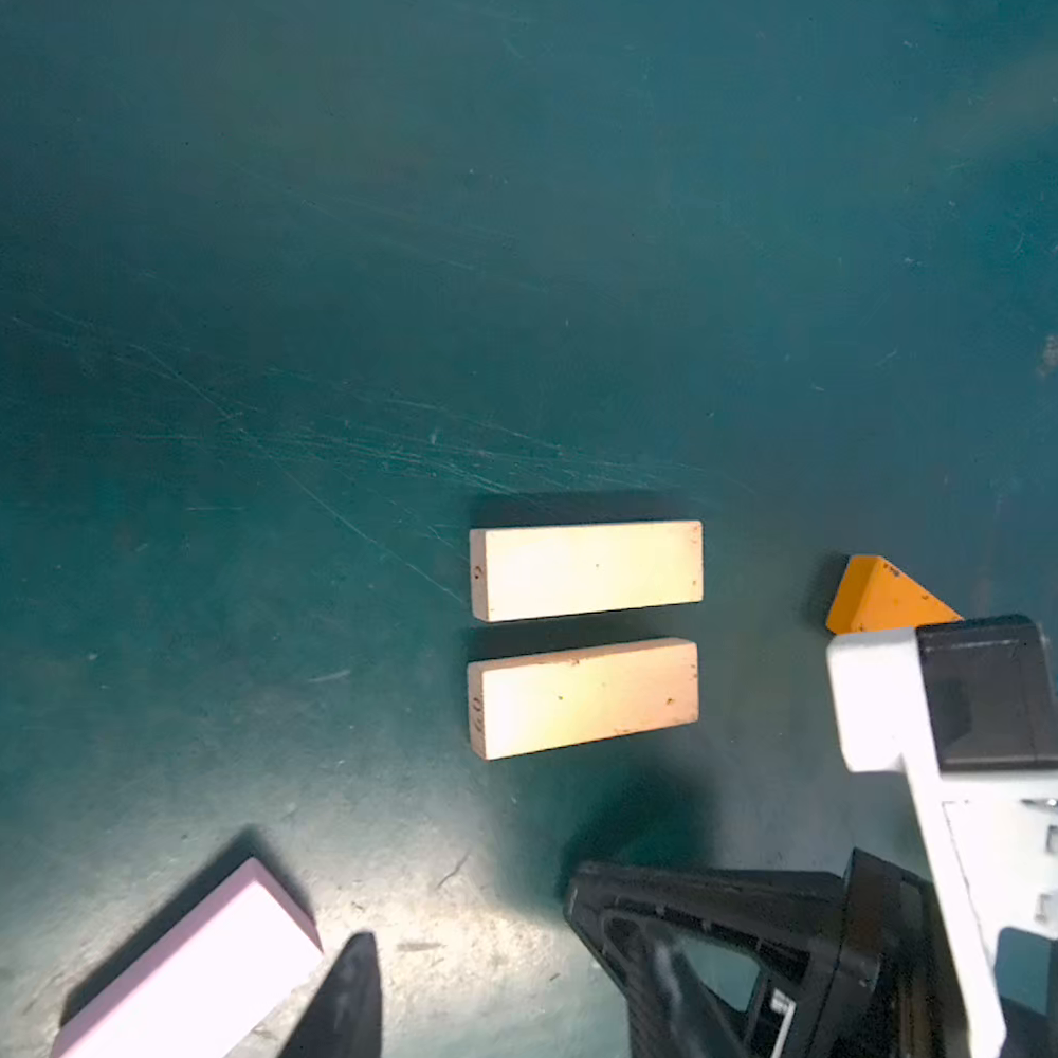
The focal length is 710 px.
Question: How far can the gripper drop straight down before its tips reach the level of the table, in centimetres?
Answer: About 11.8cm.

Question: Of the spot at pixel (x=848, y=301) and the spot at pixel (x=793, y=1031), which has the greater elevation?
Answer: The spot at pixel (x=793, y=1031).

